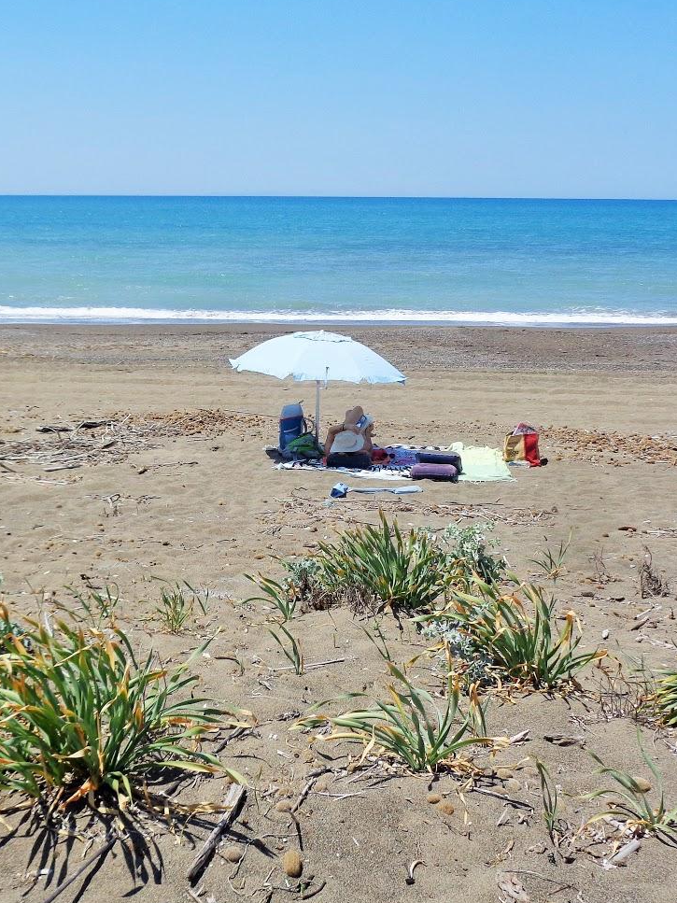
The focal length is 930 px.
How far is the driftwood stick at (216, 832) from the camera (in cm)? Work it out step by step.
Opposite edges: (243, 784), (190, 886)
Actual span ≈ 36.8 cm
Span in pixels = √((243 − 190)² + (886 − 784)²) = 115 px
Distance from the camera = focal length × actual span / span in pixels = 930 × 36.8 / 115 = 297.6 cm
